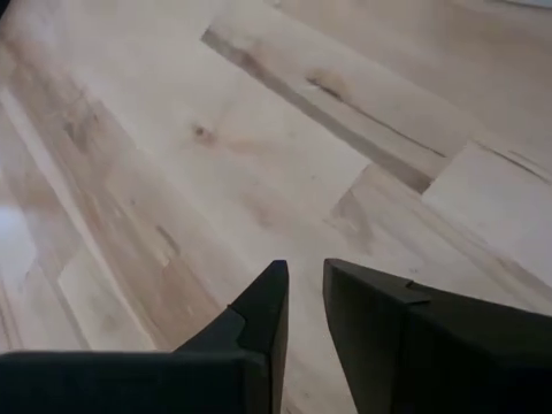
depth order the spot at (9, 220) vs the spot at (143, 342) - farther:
spot at (9, 220)
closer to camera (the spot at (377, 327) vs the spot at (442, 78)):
spot at (377, 327)
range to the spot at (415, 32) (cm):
20.0
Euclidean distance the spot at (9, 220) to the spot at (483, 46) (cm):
40.8
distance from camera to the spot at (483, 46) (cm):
18.3
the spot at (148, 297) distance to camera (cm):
25.0
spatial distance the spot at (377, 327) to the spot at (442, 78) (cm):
16.1
